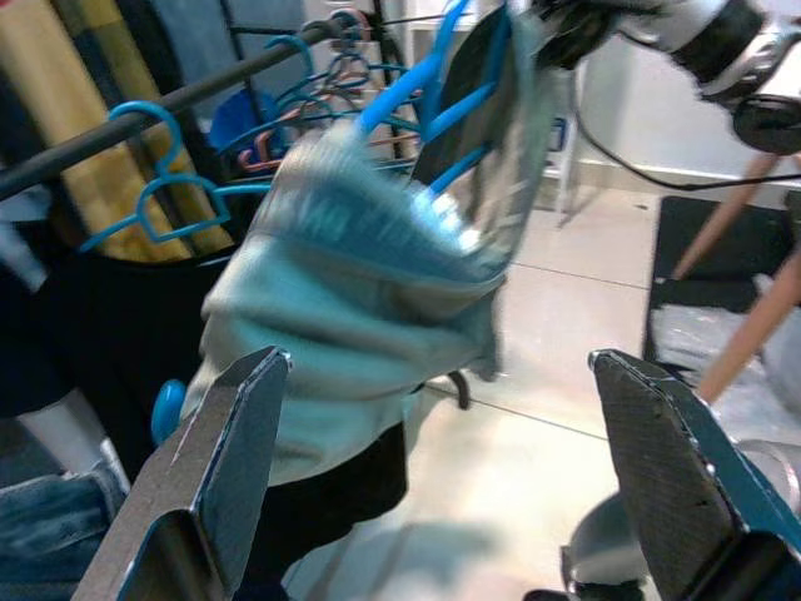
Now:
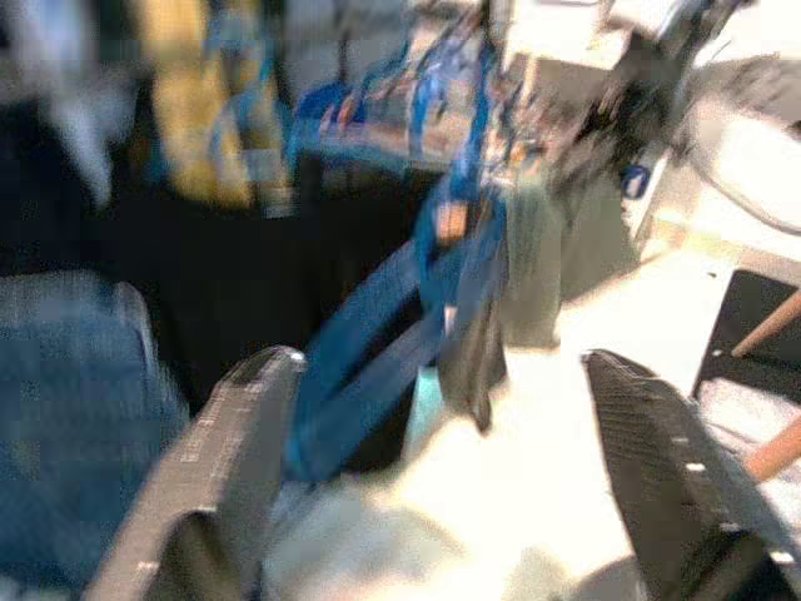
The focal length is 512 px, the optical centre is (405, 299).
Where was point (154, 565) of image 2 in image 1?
on the gripper
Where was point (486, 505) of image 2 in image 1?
[480, 474]
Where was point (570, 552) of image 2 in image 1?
[565, 499]
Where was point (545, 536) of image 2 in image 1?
[540, 490]
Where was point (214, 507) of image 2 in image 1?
on the gripper
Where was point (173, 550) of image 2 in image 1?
on the gripper
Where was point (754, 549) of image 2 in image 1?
on the gripper
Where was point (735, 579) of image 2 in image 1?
on the gripper
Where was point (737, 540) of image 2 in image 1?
on the gripper
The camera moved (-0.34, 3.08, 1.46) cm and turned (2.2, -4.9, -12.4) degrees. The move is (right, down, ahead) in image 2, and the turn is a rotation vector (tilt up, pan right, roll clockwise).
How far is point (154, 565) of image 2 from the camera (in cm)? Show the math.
Same point in image 1: it moves with the camera, so can't triangulate
Depth: about 6.0 cm
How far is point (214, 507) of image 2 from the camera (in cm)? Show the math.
Same point in image 1: it moves with the camera, so can't triangulate
Depth: about 6.8 cm
